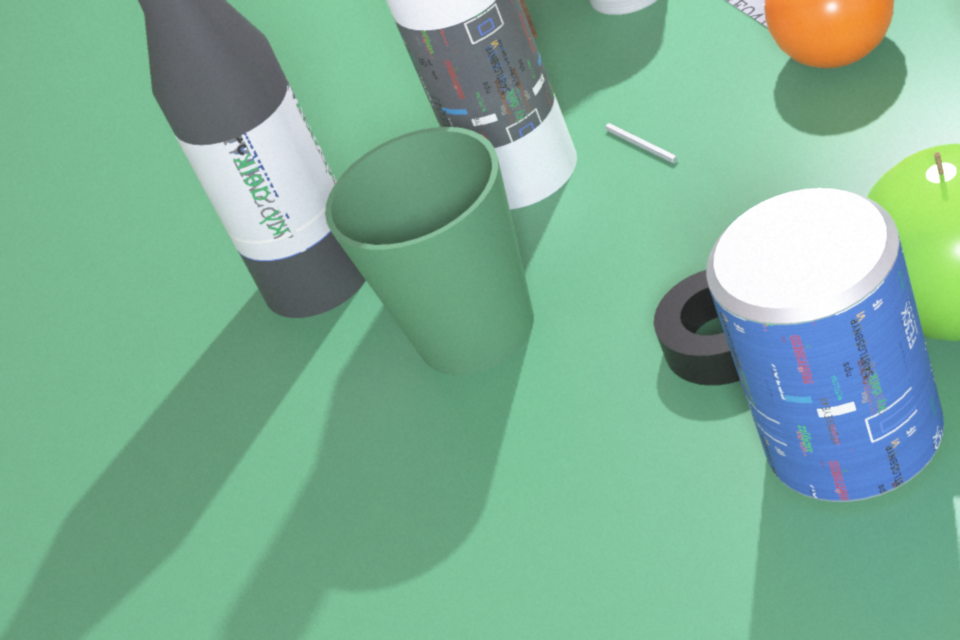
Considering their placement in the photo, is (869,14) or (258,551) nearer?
(258,551)

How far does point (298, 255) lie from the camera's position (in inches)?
38.10

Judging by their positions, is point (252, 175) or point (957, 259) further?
point (252, 175)

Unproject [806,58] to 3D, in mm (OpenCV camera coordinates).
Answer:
(163, -131, 983)

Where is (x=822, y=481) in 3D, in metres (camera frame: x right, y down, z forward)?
(0.136, 0.064, 0.784)

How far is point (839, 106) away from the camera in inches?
38.51

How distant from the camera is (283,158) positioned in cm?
93.6

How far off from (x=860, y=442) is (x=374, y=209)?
0.890 ft

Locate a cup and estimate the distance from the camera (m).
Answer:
(449, 268), 0.869 m

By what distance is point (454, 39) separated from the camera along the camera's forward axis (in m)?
0.934

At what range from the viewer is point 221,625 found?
857mm

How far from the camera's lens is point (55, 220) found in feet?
3.723

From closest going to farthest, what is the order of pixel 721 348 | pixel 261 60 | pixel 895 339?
pixel 895 339, pixel 721 348, pixel 261 60

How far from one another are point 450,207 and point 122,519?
0.214 metres

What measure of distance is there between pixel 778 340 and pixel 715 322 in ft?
0.532

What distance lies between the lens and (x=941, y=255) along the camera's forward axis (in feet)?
2.581

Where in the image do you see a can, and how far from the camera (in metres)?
(828, 343), 0.730 metres

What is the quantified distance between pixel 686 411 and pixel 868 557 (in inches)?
4.77

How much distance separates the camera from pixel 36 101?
124.2cm
